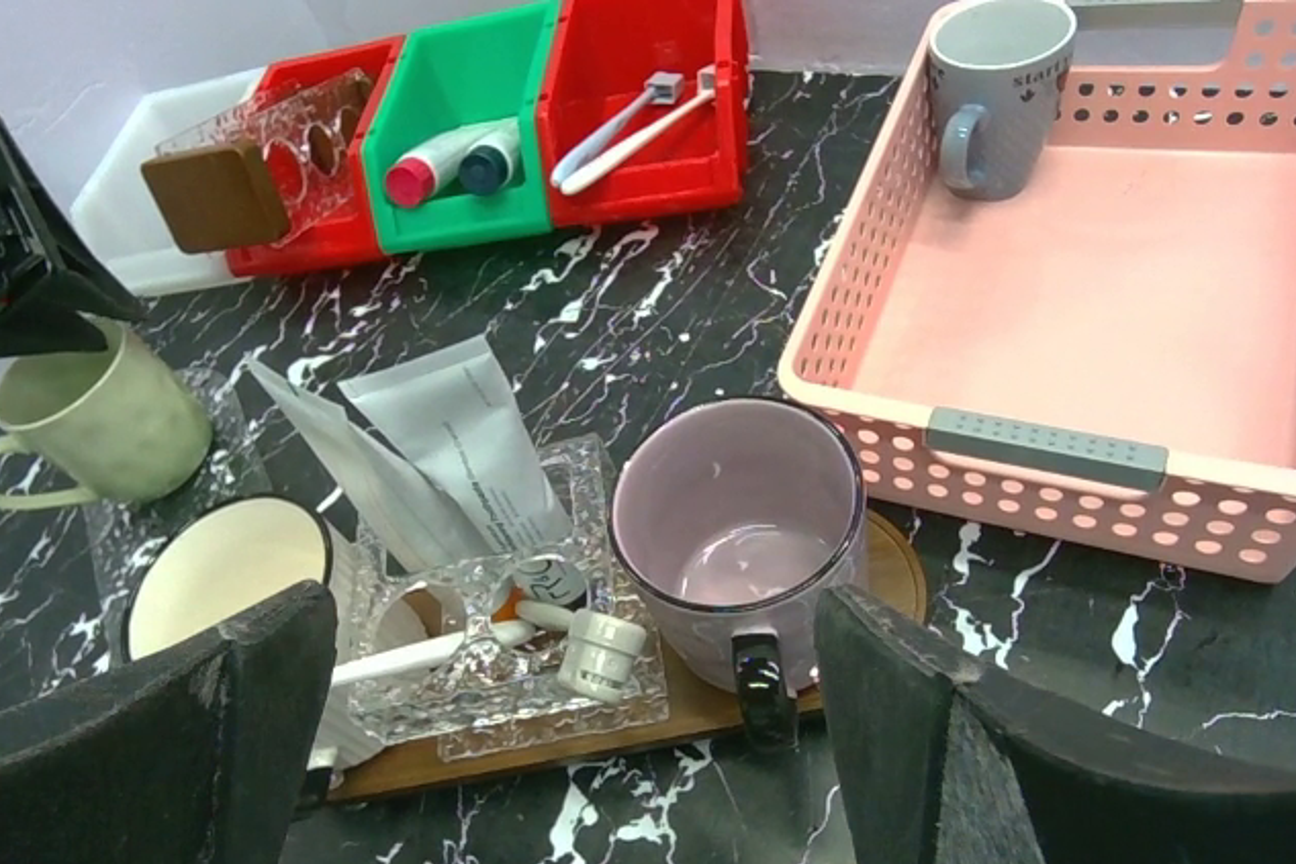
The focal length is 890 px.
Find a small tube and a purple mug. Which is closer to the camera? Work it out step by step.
Small tube: pixel (597, 656), depth ≈ 28.3 cm
Purple mug: pixel (741, 513), depth ≈ 36.9 cm
Comparison: 28.3 < 36.9
Closer to the camera: small tube
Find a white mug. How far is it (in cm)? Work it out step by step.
Pixel: (229, 570)
Edges: (133, 602), (322, 523)
Size in the image = √((322 − 133)² + (602 − 523)²) = 205 px
Physical size ≈ 8.0 cm
Depth = focal length × physical size / size in the image = 890 × 8.0 / 205 = 34.7 cm
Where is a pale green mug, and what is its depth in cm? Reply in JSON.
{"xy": [107, 421], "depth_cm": 49.7}
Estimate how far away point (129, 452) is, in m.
0.52
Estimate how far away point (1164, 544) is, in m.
0.35
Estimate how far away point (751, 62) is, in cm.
64.9
